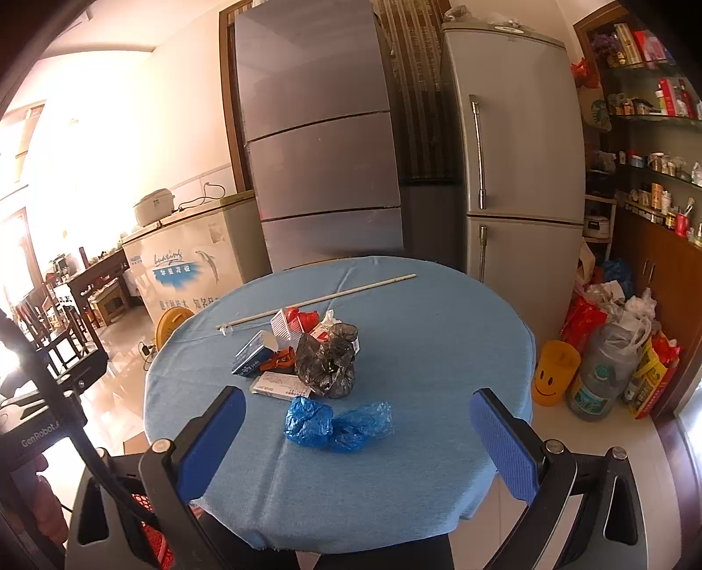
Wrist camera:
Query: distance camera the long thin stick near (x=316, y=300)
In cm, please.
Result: 67.7
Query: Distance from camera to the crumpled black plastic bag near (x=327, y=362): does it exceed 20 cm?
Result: yep
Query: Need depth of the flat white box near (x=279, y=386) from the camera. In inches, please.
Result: 16.5
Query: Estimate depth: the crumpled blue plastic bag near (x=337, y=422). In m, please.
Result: 0.324
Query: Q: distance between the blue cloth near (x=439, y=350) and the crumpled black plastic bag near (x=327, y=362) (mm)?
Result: 202
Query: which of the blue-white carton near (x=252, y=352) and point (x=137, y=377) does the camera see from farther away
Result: point (x=137, y=377)
